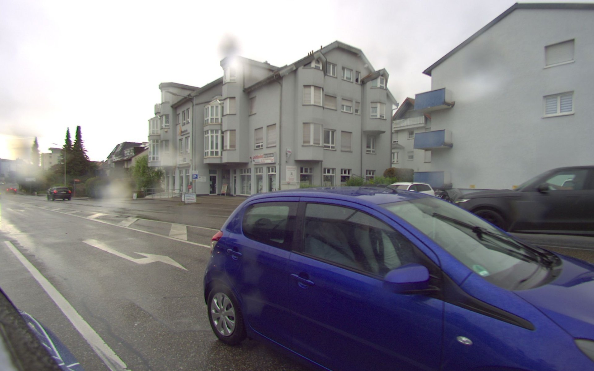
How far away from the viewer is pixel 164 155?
34.4 metres

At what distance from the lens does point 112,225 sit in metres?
11.5

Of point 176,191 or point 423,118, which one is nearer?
point 176,191

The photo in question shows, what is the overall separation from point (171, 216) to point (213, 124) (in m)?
14.7

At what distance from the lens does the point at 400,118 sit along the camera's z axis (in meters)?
43.0

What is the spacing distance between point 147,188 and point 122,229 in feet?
113

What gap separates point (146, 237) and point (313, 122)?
55.3 ft

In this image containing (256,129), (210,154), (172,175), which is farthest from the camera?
(172,175)

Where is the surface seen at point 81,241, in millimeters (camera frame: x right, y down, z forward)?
(-5697, 1496, 8351)

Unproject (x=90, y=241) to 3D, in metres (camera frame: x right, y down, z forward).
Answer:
(-5.42, 1.49, 8.29)

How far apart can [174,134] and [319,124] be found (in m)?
18.4

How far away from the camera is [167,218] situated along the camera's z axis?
1411 cm

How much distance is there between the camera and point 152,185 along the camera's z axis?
41.9 meters

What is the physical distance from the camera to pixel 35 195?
7347cm

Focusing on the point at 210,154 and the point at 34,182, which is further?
the point at 34,182

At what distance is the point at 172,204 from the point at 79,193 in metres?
39.4

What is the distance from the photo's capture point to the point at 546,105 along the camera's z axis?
16.8 metres

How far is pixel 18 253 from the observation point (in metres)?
6.91

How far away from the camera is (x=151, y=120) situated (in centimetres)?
3578

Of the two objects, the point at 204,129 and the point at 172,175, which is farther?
the point at 172,175

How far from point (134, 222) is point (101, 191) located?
33.9 m

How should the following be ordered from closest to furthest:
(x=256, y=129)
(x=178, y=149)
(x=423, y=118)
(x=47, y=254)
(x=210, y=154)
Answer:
1. (x=47, y=254)
2. (x=256, y=129)
3. (x=210, y=154)
4. (x=178, y=149)
5. (x=423, y=118)

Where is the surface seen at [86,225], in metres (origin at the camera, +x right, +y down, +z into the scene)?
(-7.86, 1.54, 11.78)
